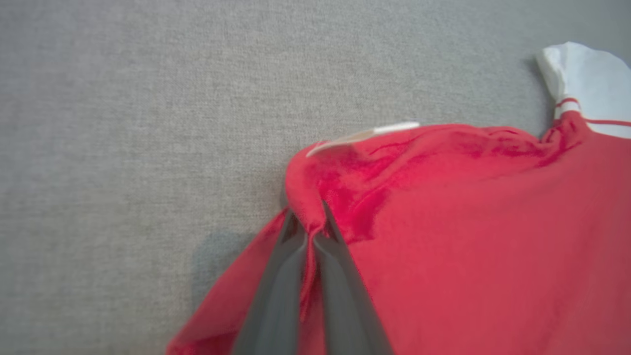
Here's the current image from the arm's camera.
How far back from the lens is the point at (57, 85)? Estimated at 0.088 metres.
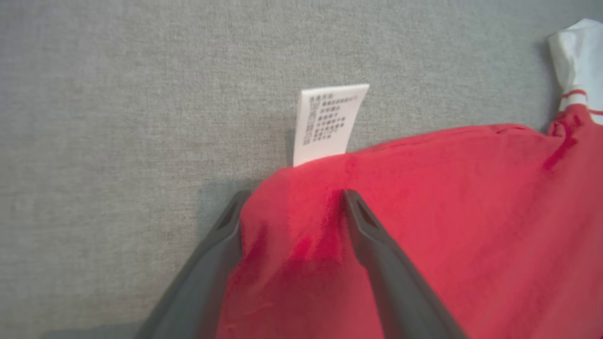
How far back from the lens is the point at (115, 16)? Estimated at 0.094 metres.
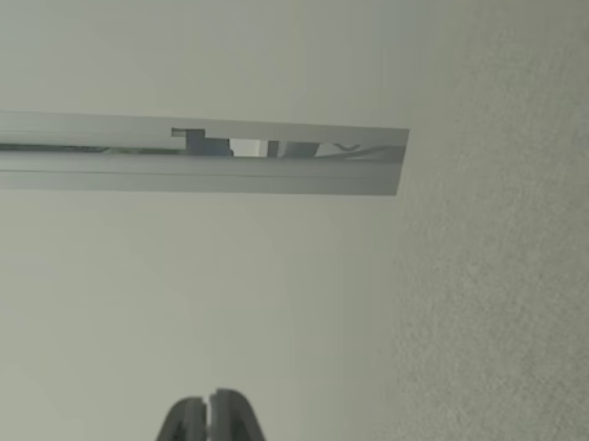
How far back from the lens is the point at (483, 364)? Estimated at 0.268 metres.
